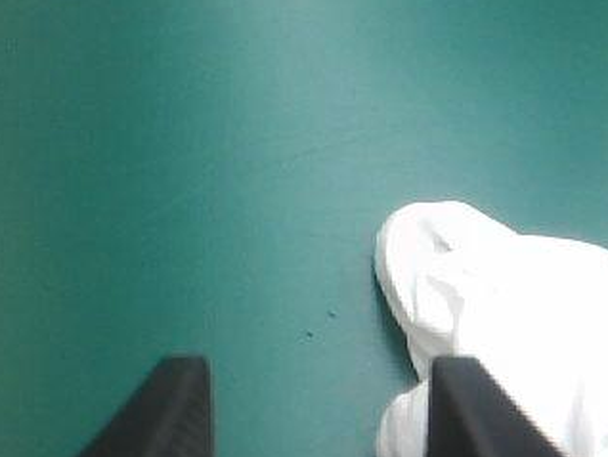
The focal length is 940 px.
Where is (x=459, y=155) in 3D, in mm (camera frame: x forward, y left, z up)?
(451, -75, 35)

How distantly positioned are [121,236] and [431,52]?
0.620 feet

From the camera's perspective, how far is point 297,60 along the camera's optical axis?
488 millimetres

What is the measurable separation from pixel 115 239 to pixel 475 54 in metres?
0.210

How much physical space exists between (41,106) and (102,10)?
0.073 m

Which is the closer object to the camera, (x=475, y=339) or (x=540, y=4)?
(x=475, y=339)

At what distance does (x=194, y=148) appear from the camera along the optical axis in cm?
45.5

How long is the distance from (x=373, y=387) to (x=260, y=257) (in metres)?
0.078

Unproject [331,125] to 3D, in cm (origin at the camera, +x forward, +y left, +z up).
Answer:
(46.3, -1.4, 5.1)

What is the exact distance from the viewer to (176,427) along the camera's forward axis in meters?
0.097

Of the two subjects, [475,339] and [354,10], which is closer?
[475,339]

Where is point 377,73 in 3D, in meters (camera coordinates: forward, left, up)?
(0.483, -0.038, 0.080)

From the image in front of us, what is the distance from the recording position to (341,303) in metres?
0.406

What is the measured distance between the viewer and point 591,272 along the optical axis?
407mm

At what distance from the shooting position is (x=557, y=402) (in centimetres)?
36.9

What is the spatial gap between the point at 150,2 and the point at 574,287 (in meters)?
0.272

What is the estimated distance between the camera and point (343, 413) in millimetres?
378

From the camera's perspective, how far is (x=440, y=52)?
492mm

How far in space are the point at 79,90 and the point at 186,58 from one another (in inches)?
2.24

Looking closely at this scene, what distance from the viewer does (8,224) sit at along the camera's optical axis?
0.430 m
